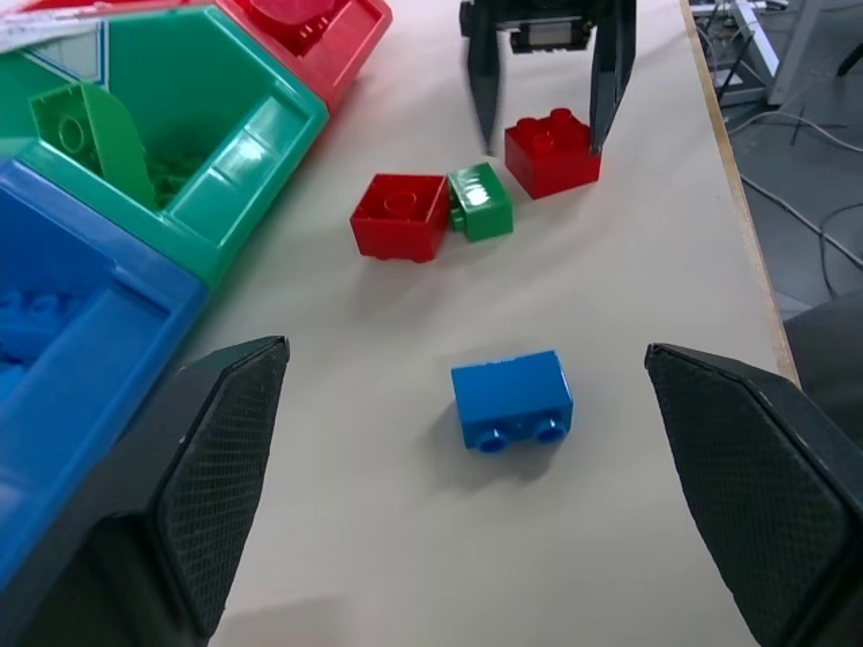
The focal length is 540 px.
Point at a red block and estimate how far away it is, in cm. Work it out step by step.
Location: (546, 151)
Endpoints: (507, 165), (589, 140)
Size in the image = √((589 − 507)² + (165 − 140)²) = 86 px
Physical size ≈ 3.7 cm
Depth = focal length × physical size / size in the image = 540 × 3.7 / 86 = 23.2 cm
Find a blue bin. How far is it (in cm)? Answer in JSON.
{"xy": [97, 310], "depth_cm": 15.8}
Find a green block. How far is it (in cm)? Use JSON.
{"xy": [480, 214], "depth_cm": 21.1}
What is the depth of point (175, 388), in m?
0.074
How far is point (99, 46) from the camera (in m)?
0.251
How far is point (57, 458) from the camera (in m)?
0.138
